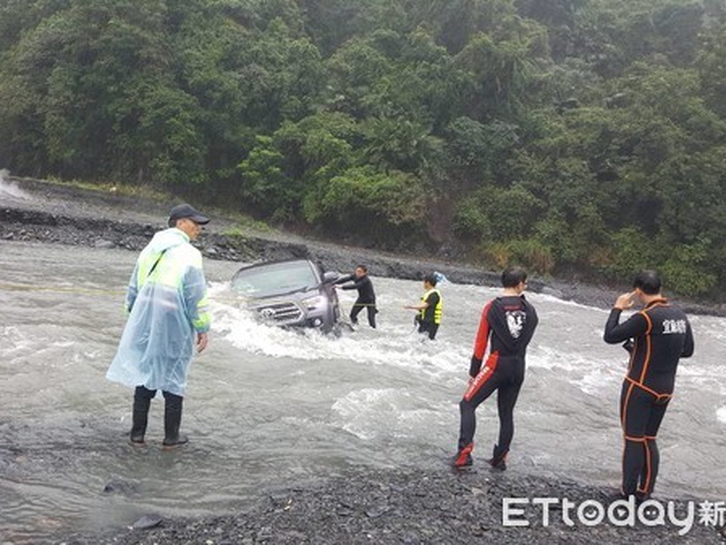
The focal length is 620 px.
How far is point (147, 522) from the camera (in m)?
3.766
